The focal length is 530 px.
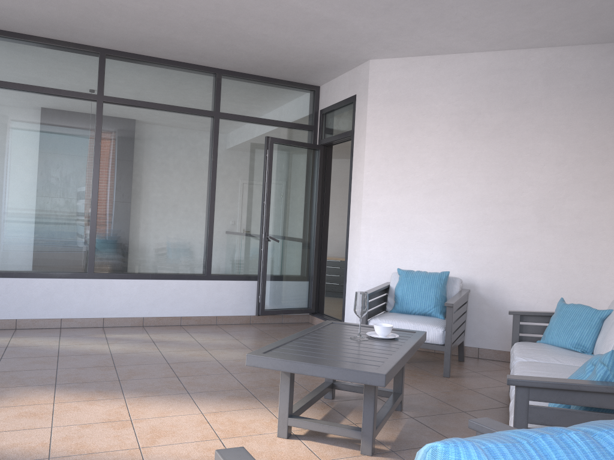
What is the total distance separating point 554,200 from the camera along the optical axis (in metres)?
4.80

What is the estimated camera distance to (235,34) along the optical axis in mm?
4935

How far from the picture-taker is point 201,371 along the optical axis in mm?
4037

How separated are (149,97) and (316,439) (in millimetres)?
4241

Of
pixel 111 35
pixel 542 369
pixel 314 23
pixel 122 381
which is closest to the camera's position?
pixel 542 369

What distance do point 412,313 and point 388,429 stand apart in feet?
5.89

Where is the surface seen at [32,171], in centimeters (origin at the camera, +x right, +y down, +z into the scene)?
(-273, -59, 529)

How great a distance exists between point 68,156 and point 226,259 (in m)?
1.98

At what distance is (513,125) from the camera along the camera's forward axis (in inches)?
194

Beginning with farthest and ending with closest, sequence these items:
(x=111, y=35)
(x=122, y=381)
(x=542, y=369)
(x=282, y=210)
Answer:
(x=282, y=210)
(x=111, y=35)
(x=122, y=381)
(x=542, y=369)

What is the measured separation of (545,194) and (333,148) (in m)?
4.99

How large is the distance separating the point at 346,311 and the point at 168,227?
214 centimetres

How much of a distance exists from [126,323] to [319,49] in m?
3.45

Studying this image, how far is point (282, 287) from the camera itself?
6.14 m

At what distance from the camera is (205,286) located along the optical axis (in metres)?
5.96

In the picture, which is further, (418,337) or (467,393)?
(467,393)

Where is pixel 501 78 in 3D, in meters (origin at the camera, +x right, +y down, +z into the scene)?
(1.82, -1.42, 4.98)

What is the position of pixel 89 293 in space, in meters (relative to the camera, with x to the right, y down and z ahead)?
(-2.24, 0.65, 5.46)

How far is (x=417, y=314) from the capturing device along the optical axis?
470 centimetres

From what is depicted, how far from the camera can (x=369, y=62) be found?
214 inches

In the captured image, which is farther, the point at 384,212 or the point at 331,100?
the point at 331,100

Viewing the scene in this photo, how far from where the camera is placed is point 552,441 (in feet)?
2.69

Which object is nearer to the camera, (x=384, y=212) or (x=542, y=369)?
(x=542, y=369)
